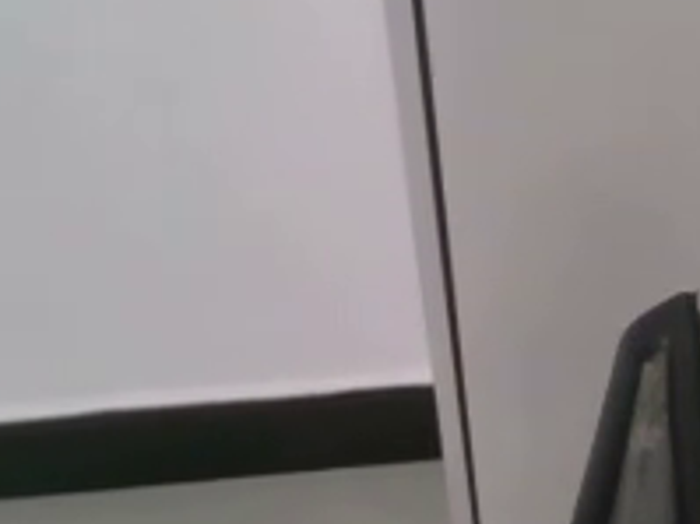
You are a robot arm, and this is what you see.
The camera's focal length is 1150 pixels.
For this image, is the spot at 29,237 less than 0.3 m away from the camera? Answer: no
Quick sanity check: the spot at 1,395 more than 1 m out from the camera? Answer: no
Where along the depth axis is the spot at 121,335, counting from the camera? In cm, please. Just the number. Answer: 67.0
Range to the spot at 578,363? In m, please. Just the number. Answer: 0.394
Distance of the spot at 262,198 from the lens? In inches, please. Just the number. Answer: 24.5
